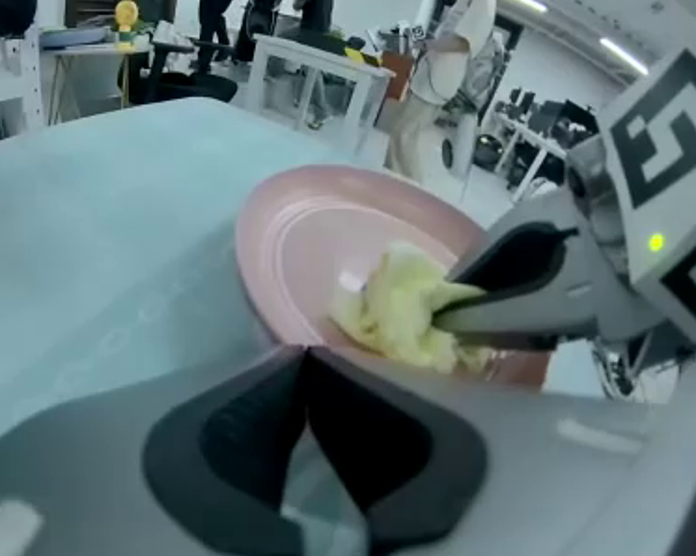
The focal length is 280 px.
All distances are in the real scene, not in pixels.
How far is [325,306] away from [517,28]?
230.59 inches

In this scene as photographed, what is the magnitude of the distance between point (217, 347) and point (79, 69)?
143.1 centimetres

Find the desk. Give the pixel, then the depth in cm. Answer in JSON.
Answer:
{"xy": [69, 236], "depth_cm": 13.8}

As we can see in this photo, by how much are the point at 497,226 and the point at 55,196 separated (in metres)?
0.339

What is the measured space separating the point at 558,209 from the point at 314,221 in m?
0.180

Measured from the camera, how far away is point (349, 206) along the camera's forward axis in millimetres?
277

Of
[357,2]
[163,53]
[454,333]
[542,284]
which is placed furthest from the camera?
[357,2]

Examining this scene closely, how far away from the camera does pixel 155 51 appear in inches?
28.30

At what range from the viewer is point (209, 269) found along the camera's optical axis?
0.178m

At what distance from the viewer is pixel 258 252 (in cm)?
16.9

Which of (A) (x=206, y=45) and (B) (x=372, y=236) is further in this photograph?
(A) (x=206, y=45)

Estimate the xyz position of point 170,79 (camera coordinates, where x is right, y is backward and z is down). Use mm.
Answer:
(-877, -994, -967)

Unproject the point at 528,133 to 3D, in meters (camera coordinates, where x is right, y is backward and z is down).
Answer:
(2.267, -2.892, -1.608)

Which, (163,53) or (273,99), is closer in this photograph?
(163,53)

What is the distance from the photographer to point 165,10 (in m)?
0.856

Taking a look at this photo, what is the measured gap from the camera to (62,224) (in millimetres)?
139

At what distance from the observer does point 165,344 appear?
0.443ft

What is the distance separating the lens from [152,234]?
17.2 cm
